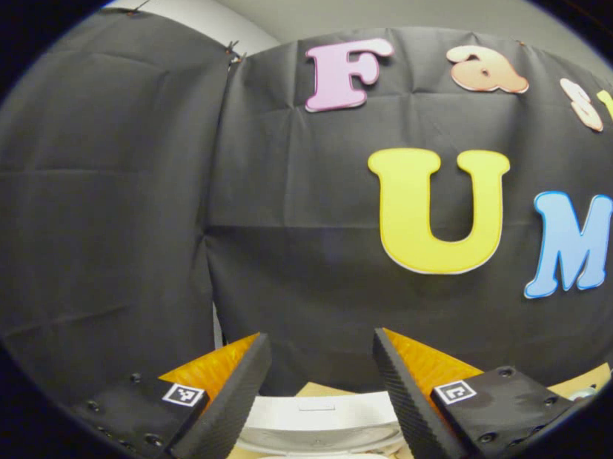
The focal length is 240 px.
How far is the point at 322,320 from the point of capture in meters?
0.633

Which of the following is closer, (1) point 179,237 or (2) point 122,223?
(2) point 122,223

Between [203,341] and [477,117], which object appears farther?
[203,341]

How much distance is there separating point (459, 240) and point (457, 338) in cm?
31.6

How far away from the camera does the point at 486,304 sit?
45.5 cm

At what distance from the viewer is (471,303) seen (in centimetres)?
47.5

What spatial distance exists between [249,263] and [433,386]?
0.689 meters

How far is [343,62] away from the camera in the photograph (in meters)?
0.607

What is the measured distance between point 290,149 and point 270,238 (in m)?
0.312

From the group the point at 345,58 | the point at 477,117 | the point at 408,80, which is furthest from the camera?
the point at 345,58

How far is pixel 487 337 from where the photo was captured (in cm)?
44.9

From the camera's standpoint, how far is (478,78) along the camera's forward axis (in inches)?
17.00

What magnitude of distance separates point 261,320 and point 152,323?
357mm

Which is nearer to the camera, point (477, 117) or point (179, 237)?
point (477, 117)

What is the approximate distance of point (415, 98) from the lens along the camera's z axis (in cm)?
52.5

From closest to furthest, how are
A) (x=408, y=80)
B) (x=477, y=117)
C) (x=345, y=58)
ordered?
(x=477, y=117)
(x=408, y=80)
(x=345, y=58)

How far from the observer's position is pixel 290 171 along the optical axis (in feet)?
2.214

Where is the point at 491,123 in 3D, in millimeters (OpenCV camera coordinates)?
(506, -336, 440)

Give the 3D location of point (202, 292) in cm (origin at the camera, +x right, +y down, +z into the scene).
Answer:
(-35.5, 24.2, 72.8)

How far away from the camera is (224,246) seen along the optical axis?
74.7 cm

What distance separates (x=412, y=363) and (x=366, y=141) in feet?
2.024

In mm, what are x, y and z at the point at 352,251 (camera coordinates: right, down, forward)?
(118, 65, 601)

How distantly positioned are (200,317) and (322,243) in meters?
0.511
